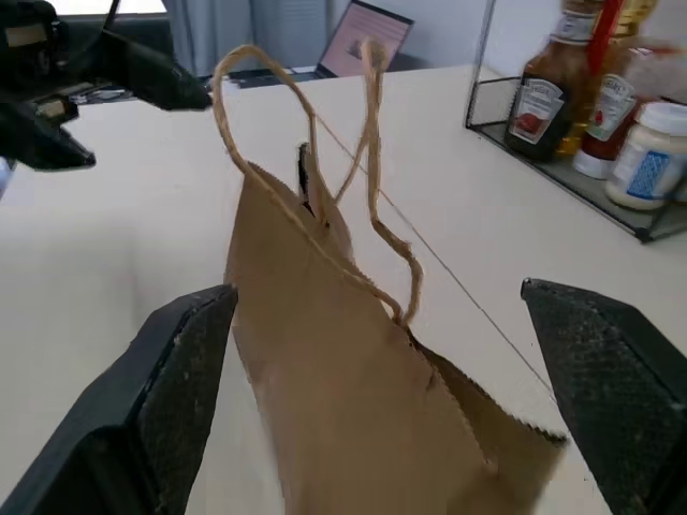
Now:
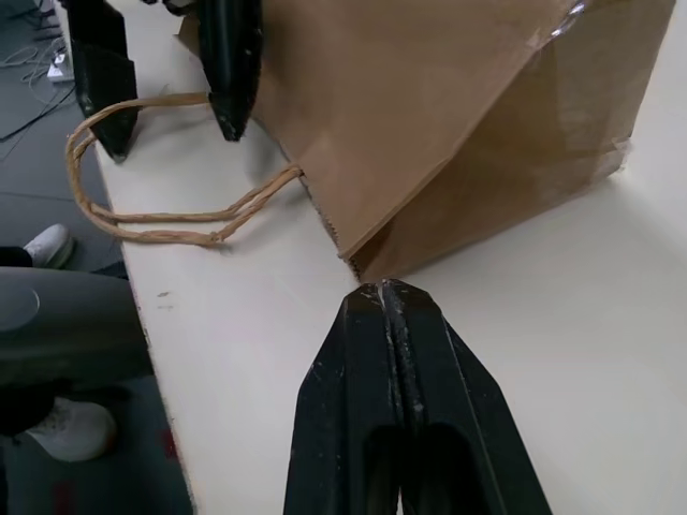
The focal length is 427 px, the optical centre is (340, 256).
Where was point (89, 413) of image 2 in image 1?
out of view
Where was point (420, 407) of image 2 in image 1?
on the gripper
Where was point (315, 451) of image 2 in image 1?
on the gripper
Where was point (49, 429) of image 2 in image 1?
out of view
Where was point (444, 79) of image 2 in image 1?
out of view
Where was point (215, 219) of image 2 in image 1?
out of view
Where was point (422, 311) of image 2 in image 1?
on the gripper
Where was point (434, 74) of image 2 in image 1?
out of view
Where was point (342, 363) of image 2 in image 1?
on the gripper
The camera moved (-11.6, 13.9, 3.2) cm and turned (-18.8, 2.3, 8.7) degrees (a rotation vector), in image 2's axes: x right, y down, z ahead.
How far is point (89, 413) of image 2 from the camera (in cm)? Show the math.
Match in image 1: out of view, so can't triangulate
Estimated depth: about 72.9 cm
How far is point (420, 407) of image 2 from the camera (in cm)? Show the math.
Match in image 1: it moves with the camera, so can't triangulate
Estimated depth: about 6.0 cm
